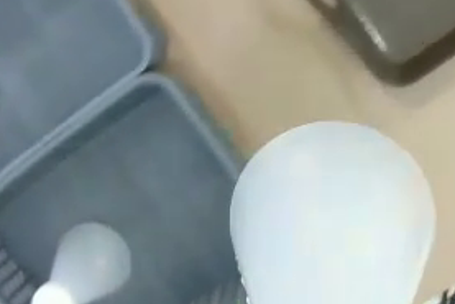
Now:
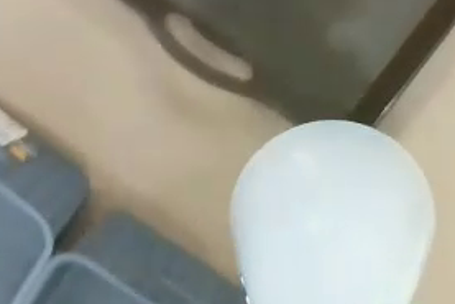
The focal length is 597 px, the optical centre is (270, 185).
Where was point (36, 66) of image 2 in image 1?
out of view
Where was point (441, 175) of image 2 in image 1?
[454, 140]
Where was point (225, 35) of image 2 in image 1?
out of view
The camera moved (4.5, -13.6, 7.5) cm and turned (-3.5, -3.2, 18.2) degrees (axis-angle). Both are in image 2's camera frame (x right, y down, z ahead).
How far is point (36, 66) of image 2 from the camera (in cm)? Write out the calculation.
Same point in image 1: out of view, so can't triangulate
Depth by eye: about 48.5 cm
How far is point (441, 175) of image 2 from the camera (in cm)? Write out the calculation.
Same point in image 1: (454, 140)
Lens distortion: too large to triangulate
Depth by eye: about 50.7 cm
